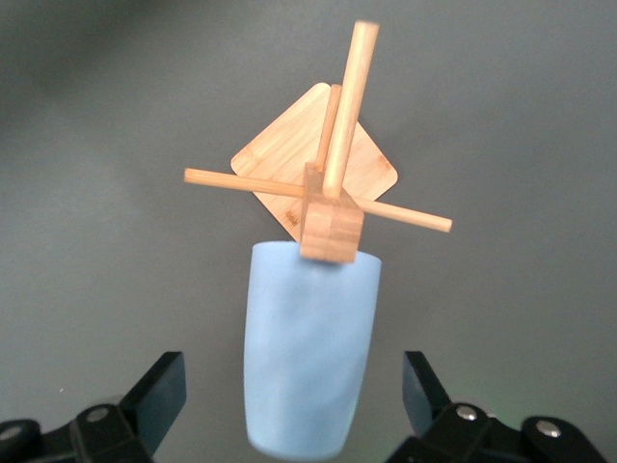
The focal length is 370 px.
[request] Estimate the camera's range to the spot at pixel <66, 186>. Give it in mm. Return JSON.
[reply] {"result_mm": 492}
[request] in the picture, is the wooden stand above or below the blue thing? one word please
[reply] above
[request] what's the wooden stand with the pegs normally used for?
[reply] it's normally used for hanging up mugs or cups.
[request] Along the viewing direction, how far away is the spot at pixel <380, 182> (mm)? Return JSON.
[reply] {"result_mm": 492}
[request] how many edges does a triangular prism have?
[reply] a triangular prism has nine edges.
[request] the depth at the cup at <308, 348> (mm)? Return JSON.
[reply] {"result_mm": 184}
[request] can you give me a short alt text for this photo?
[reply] a robot gripper facing a light blue cup and a wooden stand with pegs on a plain grey surface.
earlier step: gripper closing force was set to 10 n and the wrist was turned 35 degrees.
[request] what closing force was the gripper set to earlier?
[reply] the gripper's closing force was set to 10 n.
